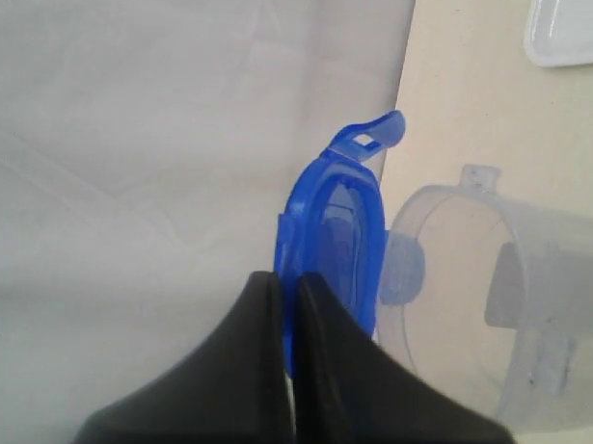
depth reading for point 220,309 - 55.4 cm
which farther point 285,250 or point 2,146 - point 2,146
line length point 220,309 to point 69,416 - 19.8 cm
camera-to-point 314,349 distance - 8.5 cm
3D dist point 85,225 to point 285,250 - 42.8 cm
